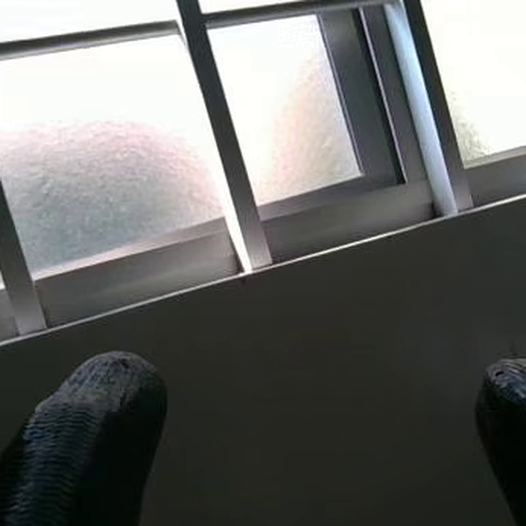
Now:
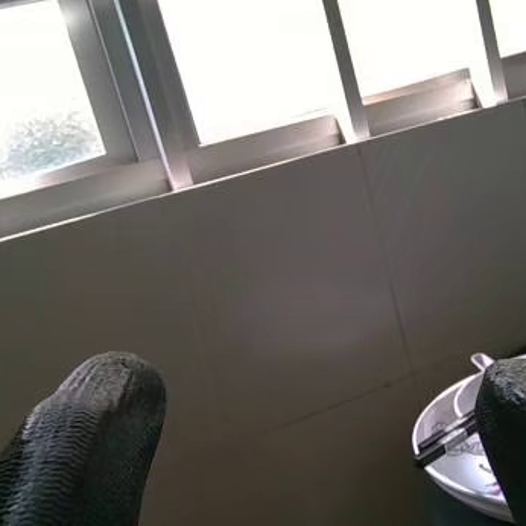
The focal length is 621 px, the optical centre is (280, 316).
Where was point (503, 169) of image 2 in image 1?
out of view
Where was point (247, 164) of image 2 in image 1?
[510, 185]
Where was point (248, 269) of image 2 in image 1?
out of view
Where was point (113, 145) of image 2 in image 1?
[370, 162]
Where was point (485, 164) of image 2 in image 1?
out of view
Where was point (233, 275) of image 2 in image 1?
out of view
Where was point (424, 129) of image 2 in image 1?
out of view
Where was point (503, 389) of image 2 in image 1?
on the gripper
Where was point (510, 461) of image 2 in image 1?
on the gripper
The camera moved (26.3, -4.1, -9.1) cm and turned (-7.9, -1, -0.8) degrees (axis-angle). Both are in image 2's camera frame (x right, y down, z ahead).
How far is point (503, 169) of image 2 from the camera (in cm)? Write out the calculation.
Same point in image 1: out of view, so can't triangulate
Depth by eye ≈ 65.1 cm
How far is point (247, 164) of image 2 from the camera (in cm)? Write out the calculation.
Same point in image 1: (510, 185)
Lens distortion: small
Corrected for the turn = (510, 185) rotated by (7.9, 1, 0.8) degrees = (534, 95)
Parallax in x = 534 - 247 = 287 px
Pixels from centre = 534 - 280 = 254 px
Depth = (focal length × move right - pixels from centre × move ahead) / parallax = (621 × 26.3 - 254 × (-9.1)) / 287 = (16332.3 - (-2311.4)) / 287 = 18643.7 / 287 = 65.0 cm
